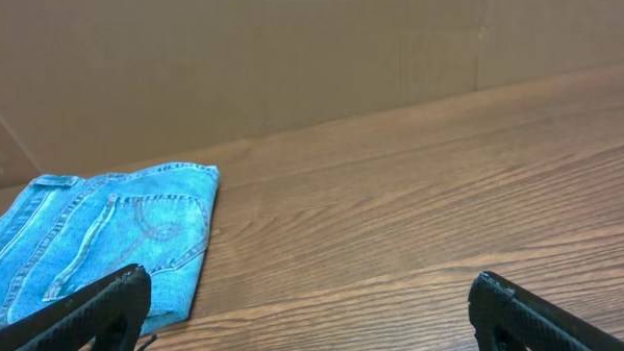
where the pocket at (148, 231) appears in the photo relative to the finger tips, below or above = above
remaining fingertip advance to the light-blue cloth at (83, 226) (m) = 0.229
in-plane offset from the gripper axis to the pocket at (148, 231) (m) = left 0.173, down 0.149
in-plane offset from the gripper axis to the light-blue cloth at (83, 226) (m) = left 0.250, down 0.151
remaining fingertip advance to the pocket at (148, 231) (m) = 0.218
